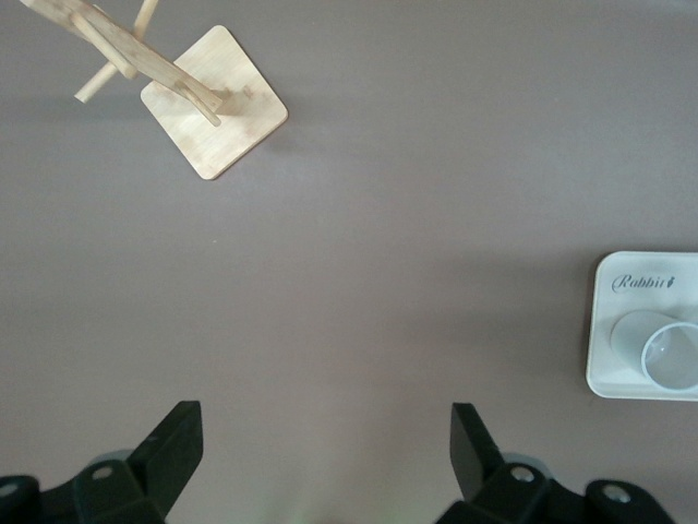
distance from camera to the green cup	Not visible
